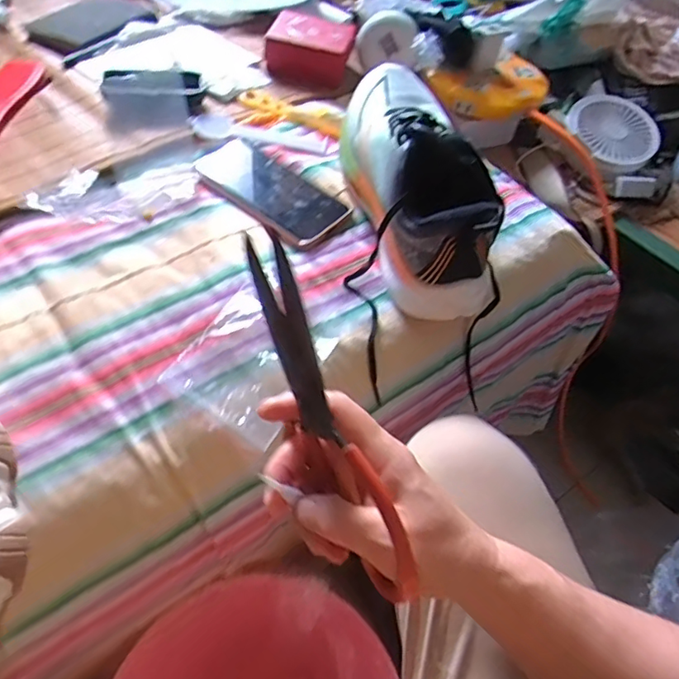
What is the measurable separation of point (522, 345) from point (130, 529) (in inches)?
16.91

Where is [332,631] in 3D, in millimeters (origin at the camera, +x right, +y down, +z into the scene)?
(-7, 274, 531)

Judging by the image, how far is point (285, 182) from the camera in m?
0.599

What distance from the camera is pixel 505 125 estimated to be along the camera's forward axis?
792 millimetres

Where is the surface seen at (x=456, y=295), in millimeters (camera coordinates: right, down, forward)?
(102, -38, 493)

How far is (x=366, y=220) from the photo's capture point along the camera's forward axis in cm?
58.2

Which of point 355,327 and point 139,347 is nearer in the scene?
point 139,347

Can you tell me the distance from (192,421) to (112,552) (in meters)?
0.107

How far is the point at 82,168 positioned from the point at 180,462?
322mm

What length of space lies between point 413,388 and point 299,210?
0.693ft

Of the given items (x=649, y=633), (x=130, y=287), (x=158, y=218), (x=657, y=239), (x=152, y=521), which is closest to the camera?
(x=649, y=633)

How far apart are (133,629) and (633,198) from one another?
0.775 metres

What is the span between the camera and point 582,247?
651mm

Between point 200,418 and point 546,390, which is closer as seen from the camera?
point 200,418

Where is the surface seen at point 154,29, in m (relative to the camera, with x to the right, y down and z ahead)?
(-0.258, -0.432, 0.790)

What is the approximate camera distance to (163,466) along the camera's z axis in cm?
42.4

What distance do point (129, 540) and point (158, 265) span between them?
0.766 ft

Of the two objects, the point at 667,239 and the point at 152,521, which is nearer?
the point at 152,521

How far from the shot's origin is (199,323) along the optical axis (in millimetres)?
480

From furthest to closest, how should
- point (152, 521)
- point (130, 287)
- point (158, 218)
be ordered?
point (158, 218) → point (130, 287) → point (152, 521)

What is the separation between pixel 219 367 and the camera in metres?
0.466

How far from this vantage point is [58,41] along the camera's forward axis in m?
0.744

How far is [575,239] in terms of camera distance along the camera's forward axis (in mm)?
640
